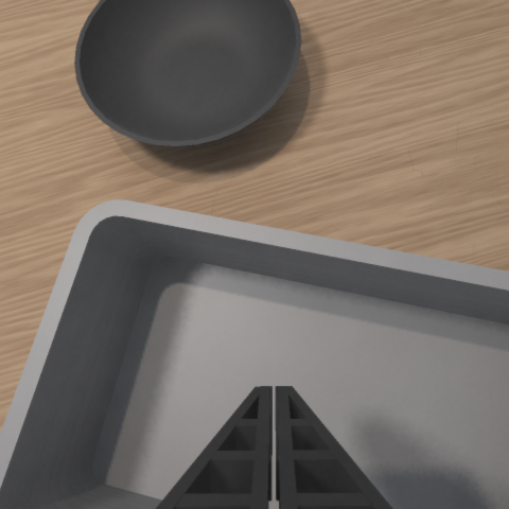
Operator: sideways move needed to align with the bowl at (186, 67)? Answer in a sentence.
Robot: With respect to the gripper tips, the lateral displacement of the bowl at (186, 67) is 5.8 cm to the left.
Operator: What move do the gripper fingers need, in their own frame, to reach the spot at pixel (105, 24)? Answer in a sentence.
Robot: Your fingertips get to the spot at pixel (105, 24) if you move the hand 10.5 cm to the left, 17.3 cm up and 14.0 cm forward.
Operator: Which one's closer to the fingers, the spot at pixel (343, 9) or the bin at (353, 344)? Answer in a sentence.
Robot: In the comparison of the spot at pixel (343, 9) and the bin at (353, 344), the gripper's nearest is the bin at (353, 344).
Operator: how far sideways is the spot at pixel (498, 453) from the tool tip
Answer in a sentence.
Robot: The left/right displacement of the spot at pixel (498, 453) relative to the tool tip is 10.8 cm to the right.
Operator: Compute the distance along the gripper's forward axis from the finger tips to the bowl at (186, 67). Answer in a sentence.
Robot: The gripper's remaining advance to be level with the bowl at (186, 67) is 15.1 cm.
